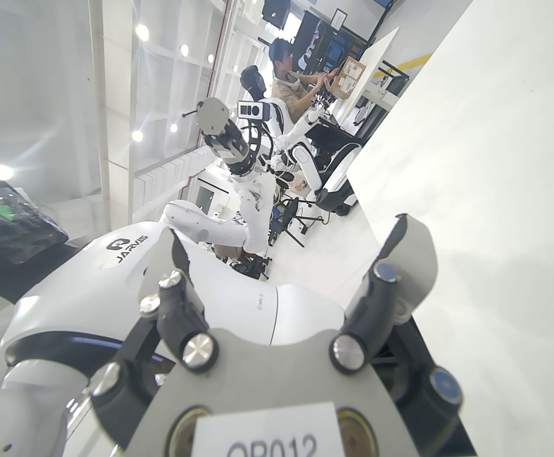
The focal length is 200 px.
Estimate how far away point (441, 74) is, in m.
0.425
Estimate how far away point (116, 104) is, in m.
2.557
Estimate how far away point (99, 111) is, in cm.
251.2
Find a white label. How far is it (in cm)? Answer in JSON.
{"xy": [306, 430], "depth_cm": 4.7}
